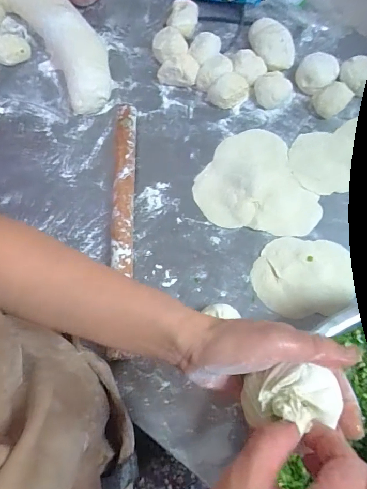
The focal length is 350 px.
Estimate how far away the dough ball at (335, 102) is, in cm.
58.9
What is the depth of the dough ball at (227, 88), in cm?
60.5
